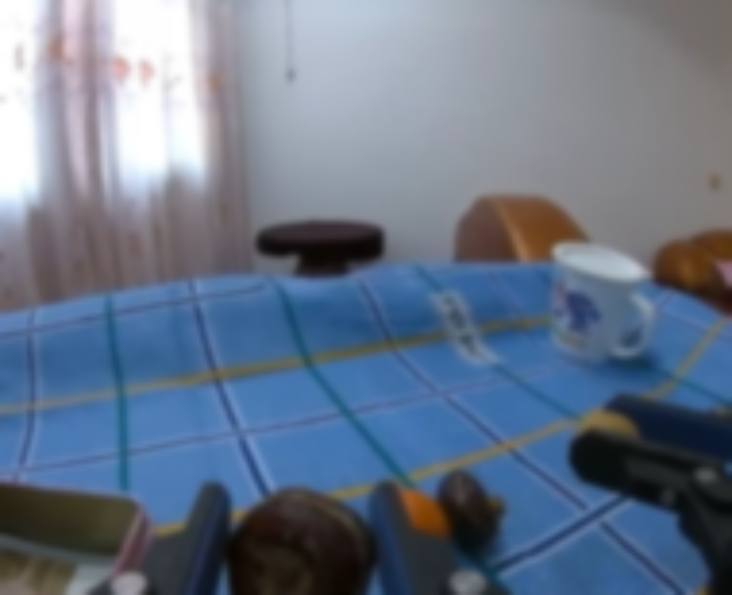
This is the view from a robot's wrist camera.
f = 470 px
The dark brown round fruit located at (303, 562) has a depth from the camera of 9.6 centimeters.
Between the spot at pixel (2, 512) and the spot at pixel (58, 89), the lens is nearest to the spot at pixel (2, 512).
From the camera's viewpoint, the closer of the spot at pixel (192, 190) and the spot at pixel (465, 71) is the spot at pixel (192, 190).
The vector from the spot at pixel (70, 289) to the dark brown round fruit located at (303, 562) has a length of 138.9 centimeters.
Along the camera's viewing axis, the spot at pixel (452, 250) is 254.4 centimeters out.
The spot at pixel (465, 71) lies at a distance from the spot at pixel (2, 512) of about 261.1 centimeters.
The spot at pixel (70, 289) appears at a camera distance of 118.5 centimeters.
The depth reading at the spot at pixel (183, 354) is 35.5 centimeters.
